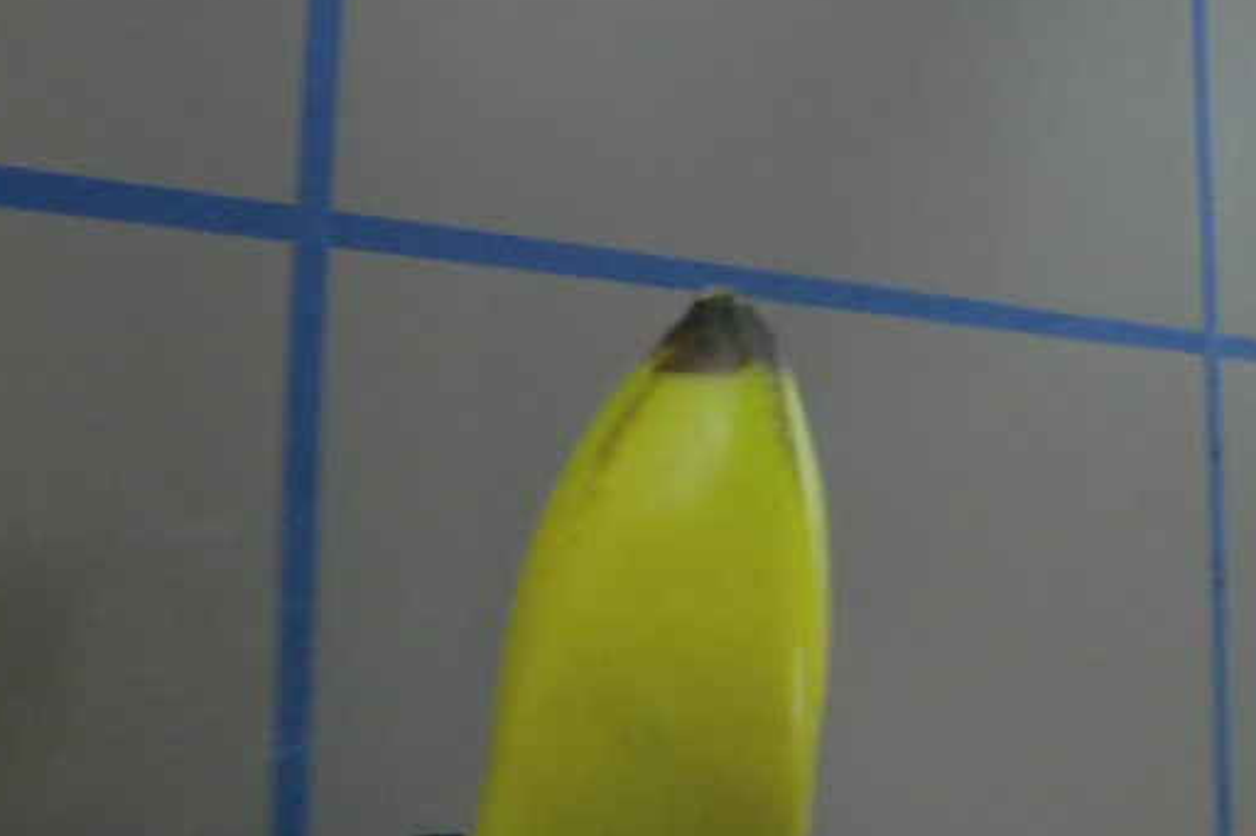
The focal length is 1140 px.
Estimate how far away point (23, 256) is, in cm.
27.3
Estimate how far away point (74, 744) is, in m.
0.272
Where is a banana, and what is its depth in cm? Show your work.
Pixel: (661, 692)
Edges: (526, 568), (828, 604)
Span in the image = sqrt((828 - 526)**2 + (604 - 568)**2) = 304 px
Real span ~ 3.7 cm
Distance from the camera = focal length * real span / span in the image = 1140 * 3.7 / 304 = 13.9 cm
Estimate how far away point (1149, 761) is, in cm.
47.0
